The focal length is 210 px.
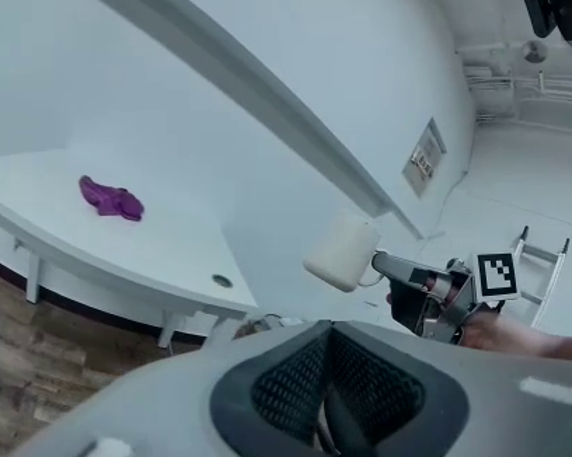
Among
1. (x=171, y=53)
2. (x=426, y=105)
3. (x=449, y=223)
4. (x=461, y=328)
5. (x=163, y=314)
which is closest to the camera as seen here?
(x=461, y=328)

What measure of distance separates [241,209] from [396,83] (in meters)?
1.170

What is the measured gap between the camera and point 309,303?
1508 millimetres

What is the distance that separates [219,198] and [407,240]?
1.570 m

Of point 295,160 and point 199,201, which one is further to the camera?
point 295,160

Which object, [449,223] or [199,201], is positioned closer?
[199,201]

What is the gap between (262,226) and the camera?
3.765ft

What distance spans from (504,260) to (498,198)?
2047 mm

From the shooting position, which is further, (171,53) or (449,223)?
(449,223)

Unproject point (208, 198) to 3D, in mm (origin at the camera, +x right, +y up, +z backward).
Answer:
(-364, 137, -980)

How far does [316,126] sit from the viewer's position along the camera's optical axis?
100.2 cm

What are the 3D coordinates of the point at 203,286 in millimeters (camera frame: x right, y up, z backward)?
(-207, -145, -523)

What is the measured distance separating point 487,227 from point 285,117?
187.9 centimetres

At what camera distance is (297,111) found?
0.957m

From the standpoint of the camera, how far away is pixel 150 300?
1.495ft

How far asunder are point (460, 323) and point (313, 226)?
1111mm

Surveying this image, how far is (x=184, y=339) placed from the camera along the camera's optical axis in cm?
115.0

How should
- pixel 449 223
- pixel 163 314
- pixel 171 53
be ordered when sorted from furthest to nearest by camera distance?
pixel 449 223, pixel 163 314, pixel 171 53

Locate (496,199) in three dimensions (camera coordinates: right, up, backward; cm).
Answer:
(189.9, 24.7, -134.5)

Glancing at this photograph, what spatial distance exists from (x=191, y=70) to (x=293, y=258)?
1113 millimetres

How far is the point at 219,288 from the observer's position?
561mm

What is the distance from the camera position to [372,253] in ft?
0.893

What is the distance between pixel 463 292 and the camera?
0.188 m
